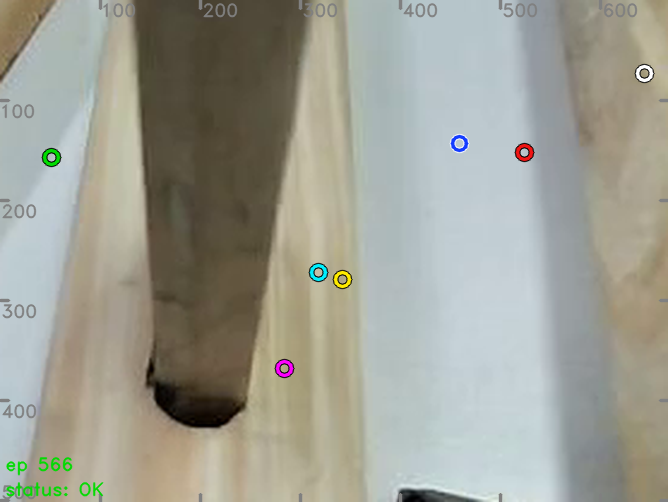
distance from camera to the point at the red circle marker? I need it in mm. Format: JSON {"answer_mm": 164}
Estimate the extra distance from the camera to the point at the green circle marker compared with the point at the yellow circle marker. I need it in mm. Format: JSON {"answer_mm": 51}
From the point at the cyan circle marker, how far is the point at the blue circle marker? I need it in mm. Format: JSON {"answer_mm": 70}
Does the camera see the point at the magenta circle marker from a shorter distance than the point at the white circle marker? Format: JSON {"answer": true}
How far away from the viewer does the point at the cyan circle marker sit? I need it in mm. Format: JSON {"answer_mm": 103}
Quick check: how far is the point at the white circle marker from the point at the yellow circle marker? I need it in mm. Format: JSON {"answer_mm": 68}
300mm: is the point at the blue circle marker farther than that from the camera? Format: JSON {"answer": false}
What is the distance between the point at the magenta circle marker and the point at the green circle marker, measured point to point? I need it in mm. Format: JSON {"answer_mm": 92}
